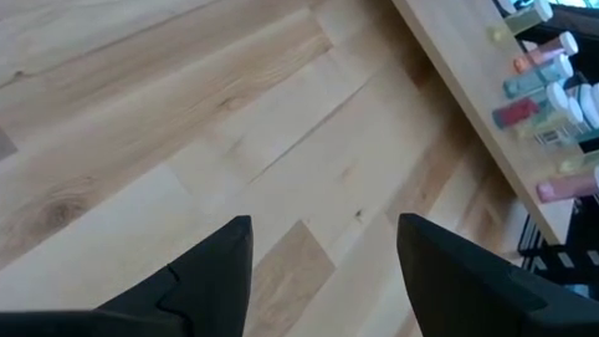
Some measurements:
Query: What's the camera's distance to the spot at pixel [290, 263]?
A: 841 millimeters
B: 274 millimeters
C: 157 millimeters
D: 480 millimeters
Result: B
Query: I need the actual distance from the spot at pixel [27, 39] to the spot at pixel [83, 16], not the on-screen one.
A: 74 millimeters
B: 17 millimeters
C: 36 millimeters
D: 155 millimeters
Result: C
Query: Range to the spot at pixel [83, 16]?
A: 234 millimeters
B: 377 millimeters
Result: A
